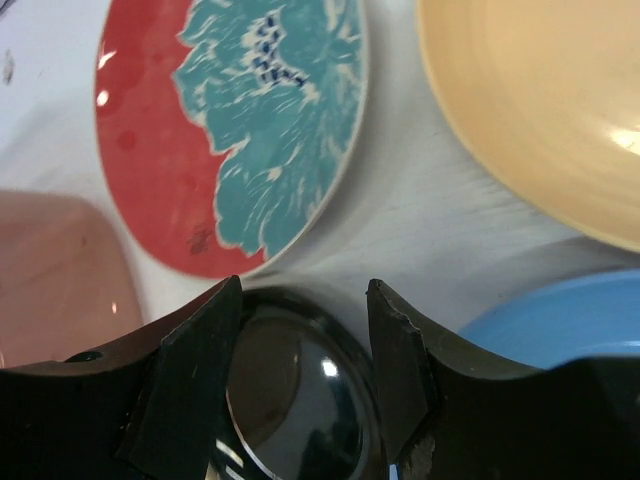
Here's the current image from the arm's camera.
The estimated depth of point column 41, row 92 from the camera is 38 cm.
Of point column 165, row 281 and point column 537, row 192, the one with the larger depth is point column 165, row 281.
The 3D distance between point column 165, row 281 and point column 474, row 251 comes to 22 cm.
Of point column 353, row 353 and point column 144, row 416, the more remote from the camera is point column 353, row 353.
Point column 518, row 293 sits 17 cm from the camera.
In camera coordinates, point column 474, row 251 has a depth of 18 cm.
